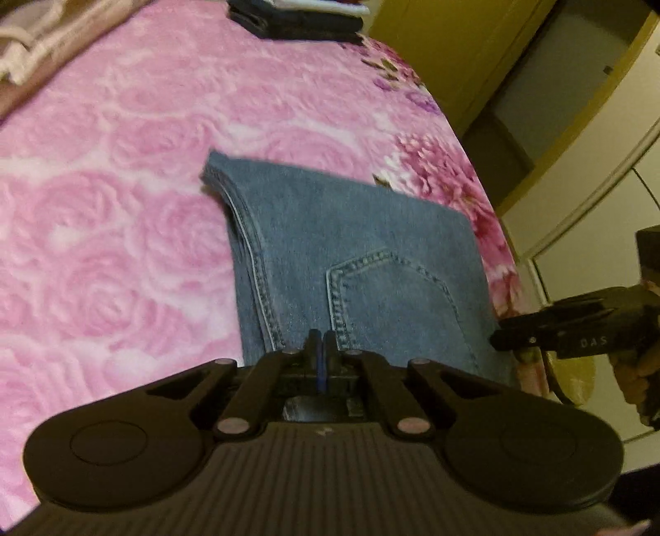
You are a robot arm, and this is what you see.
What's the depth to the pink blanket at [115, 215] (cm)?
21.2 cm
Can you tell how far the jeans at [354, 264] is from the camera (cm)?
21.2 cm
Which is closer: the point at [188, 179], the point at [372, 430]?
the point at [372, 430]
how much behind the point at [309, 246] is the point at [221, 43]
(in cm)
24.6 cm
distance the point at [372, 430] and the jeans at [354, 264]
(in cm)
15.7 cm
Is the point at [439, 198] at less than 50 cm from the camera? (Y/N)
Y
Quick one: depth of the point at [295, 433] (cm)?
5.9 cm
